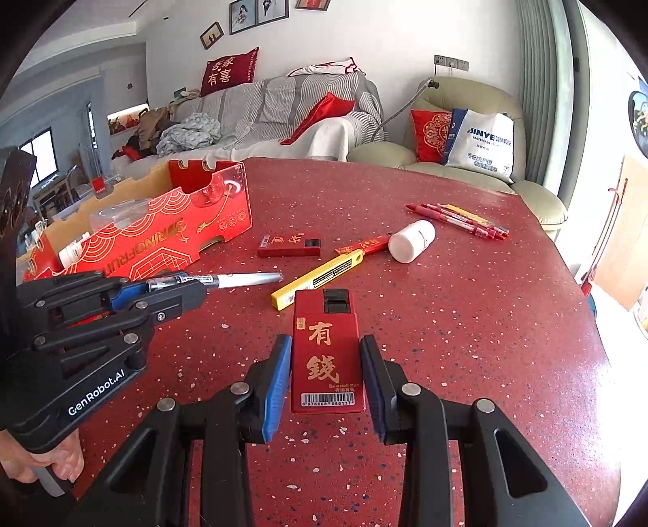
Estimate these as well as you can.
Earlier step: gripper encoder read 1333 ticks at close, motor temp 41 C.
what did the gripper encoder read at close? It read 1333 ticks at close.
how far apart the red speckled counter at (x=466, y=324) and point (x=250, y=387)
Tell me briefly. 183 millimeters
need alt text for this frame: A robot gripper reaches for a small red pack on a speckled red table, with a sofa and armchair in the background.
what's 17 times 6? 102
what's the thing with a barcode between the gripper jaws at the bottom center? It's a small red pack with gold Chinese characters on it.
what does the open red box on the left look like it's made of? Printed cardboard
